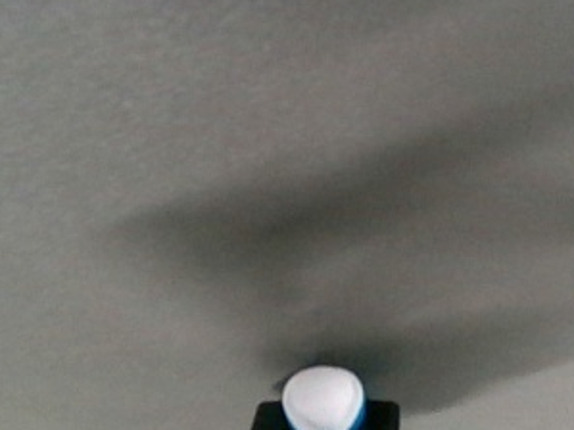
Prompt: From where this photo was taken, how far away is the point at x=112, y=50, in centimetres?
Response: Looks like 9.0 centimetres.

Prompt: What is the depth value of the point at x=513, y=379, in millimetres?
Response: It's about 152 millimetres away.

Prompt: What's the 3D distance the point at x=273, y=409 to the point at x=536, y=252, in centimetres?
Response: ~6.8 centimetres

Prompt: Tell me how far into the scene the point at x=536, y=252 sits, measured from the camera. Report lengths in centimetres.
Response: Looks like 11.8 centimetres.

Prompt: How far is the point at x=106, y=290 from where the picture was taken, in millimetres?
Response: Roughly 129 millimetres from the viewpoint.

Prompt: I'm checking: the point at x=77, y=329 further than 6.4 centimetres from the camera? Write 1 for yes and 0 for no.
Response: 1

